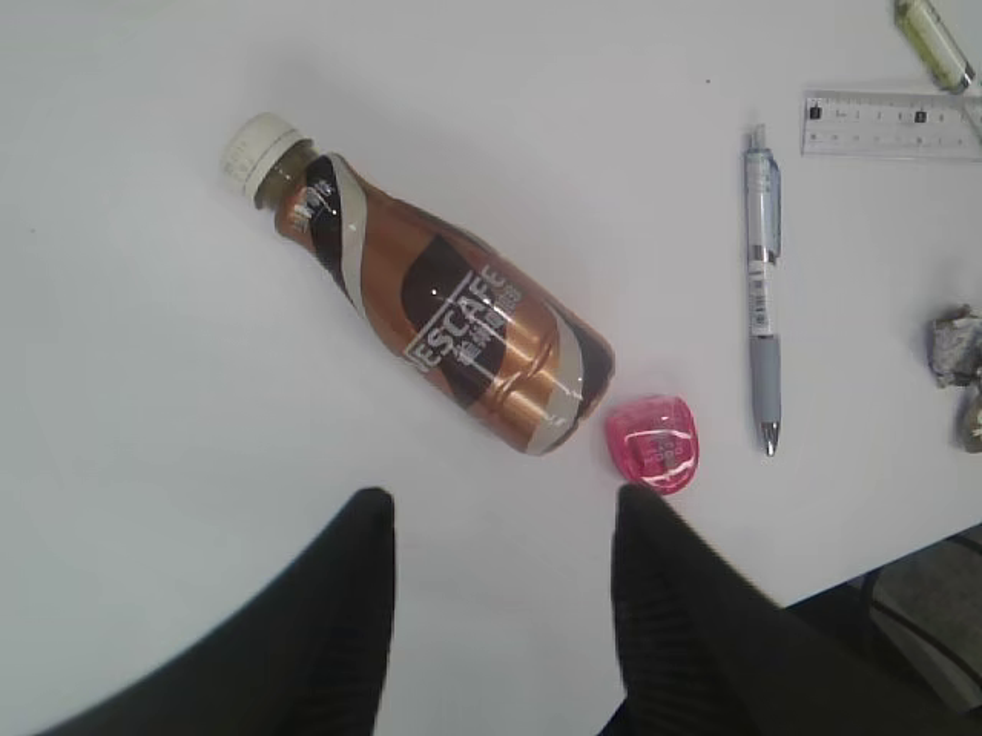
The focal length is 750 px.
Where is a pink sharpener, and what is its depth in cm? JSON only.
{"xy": [652, 440], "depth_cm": 32.8}
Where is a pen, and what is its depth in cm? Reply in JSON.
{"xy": [761, 175], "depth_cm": 33.7}
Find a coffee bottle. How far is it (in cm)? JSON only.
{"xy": [448, 305], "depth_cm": 27.2}
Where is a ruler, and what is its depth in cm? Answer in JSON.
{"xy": [847, 123], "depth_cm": 35.0}
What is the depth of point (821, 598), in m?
0.37
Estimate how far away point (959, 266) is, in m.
0.36
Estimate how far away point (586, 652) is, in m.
0.34
